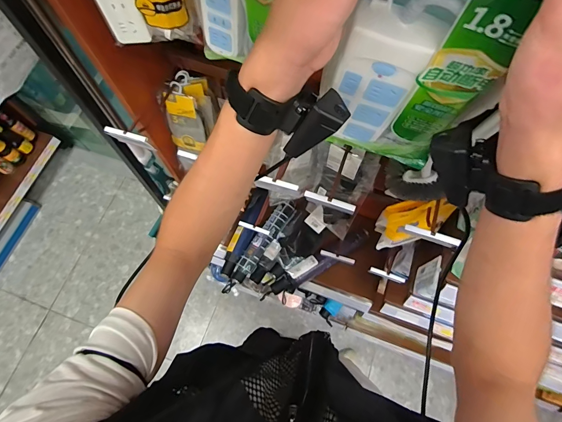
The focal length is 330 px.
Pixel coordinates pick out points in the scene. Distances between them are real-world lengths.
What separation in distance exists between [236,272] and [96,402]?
2.568 ft

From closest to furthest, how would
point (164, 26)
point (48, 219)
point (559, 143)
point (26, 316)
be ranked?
point (559, 143) < point (164, 26) < point (26, 316) < point (48, 219)

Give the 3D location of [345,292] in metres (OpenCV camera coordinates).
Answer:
(0.204, 0.260, 1.054)

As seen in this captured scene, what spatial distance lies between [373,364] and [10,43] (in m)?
1.685

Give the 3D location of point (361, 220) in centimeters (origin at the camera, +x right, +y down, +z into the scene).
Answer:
(25.7, 3.1, 105.0)

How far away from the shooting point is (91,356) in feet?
0.937

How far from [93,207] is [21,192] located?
0.329m

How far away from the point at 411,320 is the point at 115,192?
163.6 cm

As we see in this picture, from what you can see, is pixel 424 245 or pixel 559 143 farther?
pixel 424 245

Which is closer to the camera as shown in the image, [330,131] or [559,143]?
[559,143]

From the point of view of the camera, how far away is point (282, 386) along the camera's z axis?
39.5 centimetres

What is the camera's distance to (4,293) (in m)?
1.609

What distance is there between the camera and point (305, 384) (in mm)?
390

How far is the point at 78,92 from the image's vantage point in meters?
0.530

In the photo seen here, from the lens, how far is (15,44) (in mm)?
454

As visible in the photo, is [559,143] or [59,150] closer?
[559,143]

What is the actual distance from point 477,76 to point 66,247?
77.41 inches

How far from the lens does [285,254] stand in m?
1.035

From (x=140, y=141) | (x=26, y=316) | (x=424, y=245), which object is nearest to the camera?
(x=140, y=141)

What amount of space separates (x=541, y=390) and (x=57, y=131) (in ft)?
8.560

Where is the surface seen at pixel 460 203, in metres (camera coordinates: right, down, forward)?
(0.169, -0.007, 0.312)

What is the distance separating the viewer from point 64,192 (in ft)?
6.000

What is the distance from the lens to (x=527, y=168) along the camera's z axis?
224mm
